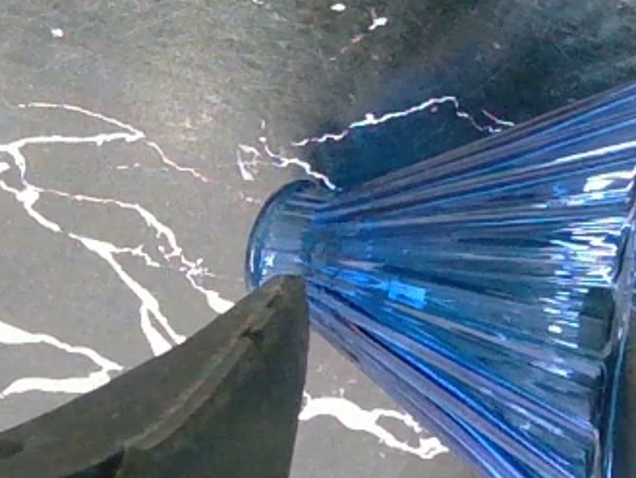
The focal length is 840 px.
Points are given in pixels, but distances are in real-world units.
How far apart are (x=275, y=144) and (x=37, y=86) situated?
0.168ft

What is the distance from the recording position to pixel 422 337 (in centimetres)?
14.3

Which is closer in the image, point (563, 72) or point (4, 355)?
point (563, 72)

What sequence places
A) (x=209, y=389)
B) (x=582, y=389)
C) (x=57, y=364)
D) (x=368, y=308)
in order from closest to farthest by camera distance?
(x=209, y=389) → (x=582, y=389) → (x=368, y=308) → (x=57, y=364)

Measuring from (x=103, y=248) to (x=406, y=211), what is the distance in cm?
8.8

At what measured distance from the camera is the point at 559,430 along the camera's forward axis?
130mm

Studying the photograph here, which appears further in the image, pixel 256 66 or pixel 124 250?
pixel 124 250

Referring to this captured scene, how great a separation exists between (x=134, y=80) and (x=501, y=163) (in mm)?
83

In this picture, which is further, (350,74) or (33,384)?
(33,384)

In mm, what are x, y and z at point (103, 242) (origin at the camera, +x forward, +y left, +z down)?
(207, 49, 1)

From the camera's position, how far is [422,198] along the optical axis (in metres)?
0.149

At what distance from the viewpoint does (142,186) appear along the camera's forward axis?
0.197 metres

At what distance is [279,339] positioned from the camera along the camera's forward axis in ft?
0.436

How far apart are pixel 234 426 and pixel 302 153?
8.9cm

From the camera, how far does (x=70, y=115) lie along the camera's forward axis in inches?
7.45

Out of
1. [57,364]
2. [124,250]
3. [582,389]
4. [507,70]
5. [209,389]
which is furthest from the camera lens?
[57,364]

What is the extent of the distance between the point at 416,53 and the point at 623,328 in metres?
0.077

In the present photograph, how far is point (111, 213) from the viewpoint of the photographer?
0.202 meters

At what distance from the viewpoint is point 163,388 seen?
0.322 ft

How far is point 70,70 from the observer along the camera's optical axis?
183 mm

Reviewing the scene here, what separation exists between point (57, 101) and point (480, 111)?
91mm

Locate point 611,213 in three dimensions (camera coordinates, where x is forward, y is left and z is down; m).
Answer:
(0.133, -0.049, -0.004)

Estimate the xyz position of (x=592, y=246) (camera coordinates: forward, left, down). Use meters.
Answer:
(0.133, -0.045, 0.001)
